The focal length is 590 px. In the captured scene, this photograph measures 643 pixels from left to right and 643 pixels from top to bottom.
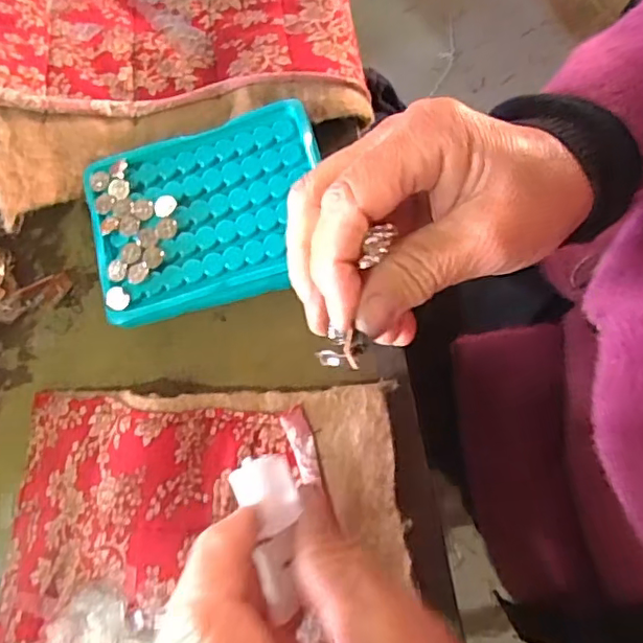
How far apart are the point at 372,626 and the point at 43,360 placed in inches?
9.15

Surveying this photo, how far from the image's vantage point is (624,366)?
292mm

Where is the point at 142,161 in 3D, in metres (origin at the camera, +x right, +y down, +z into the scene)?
(-0.103, -0.093, 0.320)

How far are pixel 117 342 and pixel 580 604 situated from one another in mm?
311

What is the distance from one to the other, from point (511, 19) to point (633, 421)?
3.310 ft

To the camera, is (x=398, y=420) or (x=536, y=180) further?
(x=398, y=420)

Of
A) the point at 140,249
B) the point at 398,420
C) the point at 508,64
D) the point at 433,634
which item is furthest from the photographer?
the point at 508,64

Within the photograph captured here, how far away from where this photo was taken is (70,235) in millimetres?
346

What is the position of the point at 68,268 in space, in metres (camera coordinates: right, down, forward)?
(-0.151, -0.035, 0.343)

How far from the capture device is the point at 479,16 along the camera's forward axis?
1067mm

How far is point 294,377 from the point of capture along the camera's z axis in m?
0.330

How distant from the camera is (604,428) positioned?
296 millimetres

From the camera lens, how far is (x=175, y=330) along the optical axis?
0.339 m

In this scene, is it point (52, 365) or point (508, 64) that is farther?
point (508, 64)

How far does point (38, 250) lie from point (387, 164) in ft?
0.787

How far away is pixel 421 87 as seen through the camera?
3.557 feet

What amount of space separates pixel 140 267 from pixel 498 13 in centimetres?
103.8

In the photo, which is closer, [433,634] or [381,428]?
[433,634]

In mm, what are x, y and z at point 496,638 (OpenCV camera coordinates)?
(250, 445, 970)

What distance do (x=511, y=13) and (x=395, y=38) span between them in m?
0.221

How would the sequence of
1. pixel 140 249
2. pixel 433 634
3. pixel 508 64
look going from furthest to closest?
pixel 508 64
pixel 140 249
pixel 433 634

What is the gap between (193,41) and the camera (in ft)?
1.131

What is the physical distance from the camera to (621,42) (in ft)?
0.878
